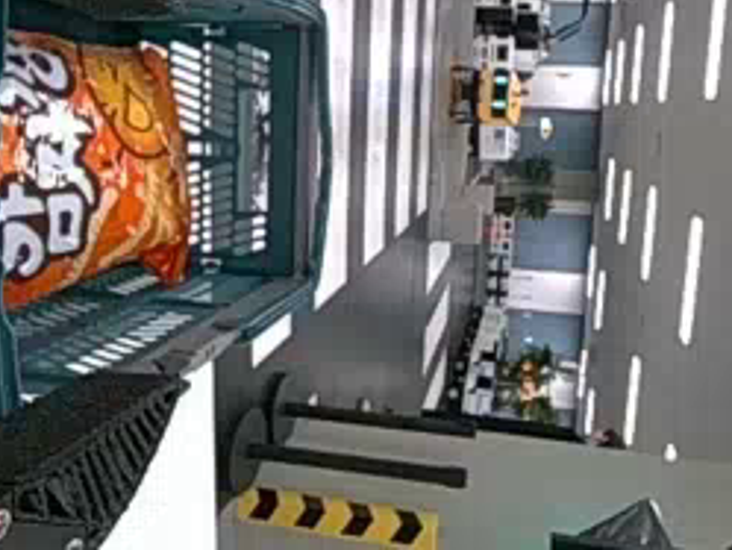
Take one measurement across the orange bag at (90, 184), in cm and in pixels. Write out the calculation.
Real size ≈ 12.5 cm
Opposite edges: (84, 45), (94, 271)
Size in the image = sqrt((94 - 84)^2 + (271 - 45)^2) = 226 px
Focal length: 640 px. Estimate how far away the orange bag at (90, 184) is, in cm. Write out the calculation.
Depth = focal length * real size / size in the image = 640 * 12.5 / 226 = 35.4 cm
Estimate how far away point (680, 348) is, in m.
6.374
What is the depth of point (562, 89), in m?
12.763
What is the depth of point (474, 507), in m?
2.516
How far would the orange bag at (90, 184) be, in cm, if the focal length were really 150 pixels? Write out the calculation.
Depth = focal length * real size / size in the image = 150 * 12.5 / 226 = 8.3 cm
